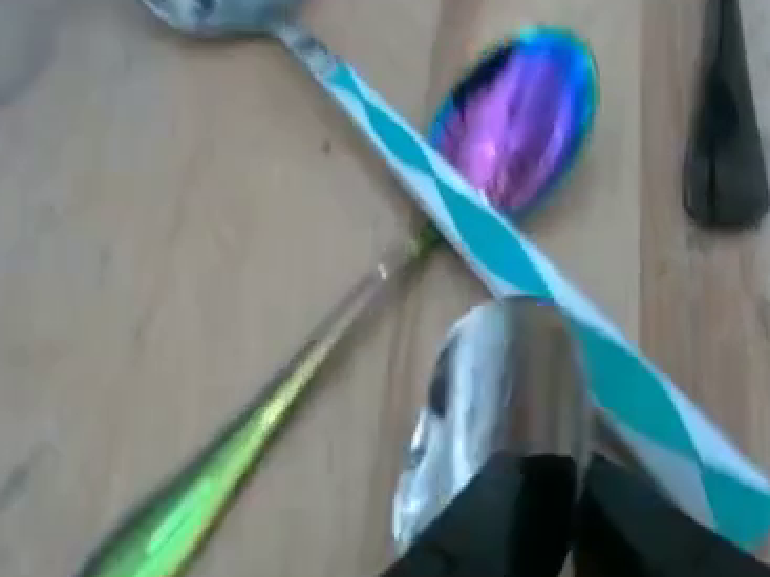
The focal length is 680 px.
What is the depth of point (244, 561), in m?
0.112
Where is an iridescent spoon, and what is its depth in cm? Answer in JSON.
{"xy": [512, 108], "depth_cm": 13.2}
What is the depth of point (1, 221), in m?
0.129
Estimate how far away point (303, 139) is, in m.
0.136
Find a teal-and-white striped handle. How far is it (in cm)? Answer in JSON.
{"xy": [521, 286], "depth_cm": 11.9}
